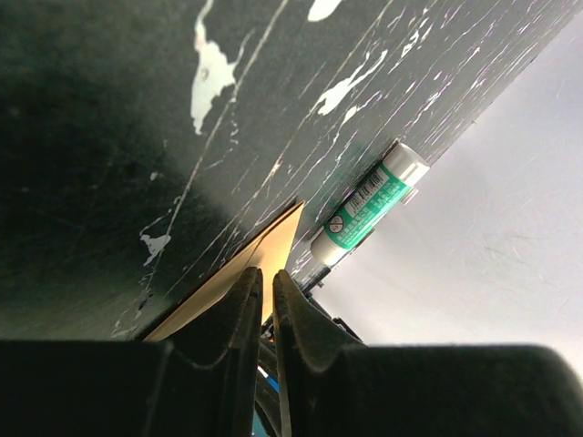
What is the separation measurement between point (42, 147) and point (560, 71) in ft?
2.464

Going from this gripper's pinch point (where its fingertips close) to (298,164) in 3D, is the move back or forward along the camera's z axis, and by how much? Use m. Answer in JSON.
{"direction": "back", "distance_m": 0.051}

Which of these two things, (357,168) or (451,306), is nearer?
(357,168)

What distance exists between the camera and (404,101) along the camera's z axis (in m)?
0.135

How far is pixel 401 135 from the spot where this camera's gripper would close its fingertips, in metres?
0.091

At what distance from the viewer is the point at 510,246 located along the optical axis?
28.63 inches

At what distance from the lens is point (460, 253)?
78.2 centimetres

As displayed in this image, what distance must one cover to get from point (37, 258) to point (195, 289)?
0.225ft

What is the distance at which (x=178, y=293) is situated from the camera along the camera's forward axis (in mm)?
102

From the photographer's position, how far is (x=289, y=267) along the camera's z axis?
0.798 ft

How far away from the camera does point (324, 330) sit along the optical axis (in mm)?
85

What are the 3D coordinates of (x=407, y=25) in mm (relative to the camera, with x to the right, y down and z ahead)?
(23, -39, 81)

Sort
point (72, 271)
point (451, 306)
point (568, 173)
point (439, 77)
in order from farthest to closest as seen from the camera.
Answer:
point (451, 306), point (568, 173), point (439, 77), point (72, 271)

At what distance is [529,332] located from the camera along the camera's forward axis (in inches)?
29.70

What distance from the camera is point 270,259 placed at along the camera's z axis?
15.4cm

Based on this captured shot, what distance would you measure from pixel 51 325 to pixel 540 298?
32.88 inches

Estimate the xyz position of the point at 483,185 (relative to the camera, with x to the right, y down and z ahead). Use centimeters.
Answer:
(34.1, -5.9, 71.9)

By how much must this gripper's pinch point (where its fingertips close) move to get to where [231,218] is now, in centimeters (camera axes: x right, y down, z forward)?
(-0.3, -1.9, -5.9)

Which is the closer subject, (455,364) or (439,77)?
(455,364)

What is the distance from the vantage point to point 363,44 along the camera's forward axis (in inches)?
2.81

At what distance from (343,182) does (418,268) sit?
72.4 centimetres

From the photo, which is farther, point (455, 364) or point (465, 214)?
point (465, 214)

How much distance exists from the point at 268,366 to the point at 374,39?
17.5 cm

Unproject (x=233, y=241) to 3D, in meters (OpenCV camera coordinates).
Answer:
(-0.016, 0.006, 0.105)

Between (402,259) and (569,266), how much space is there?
289mm

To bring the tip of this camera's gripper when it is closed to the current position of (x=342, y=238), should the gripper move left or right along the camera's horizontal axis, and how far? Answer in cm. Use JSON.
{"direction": "right", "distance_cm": 3.8}

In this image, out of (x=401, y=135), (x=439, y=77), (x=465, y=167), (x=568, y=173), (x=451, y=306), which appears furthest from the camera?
(x=451, y=306)
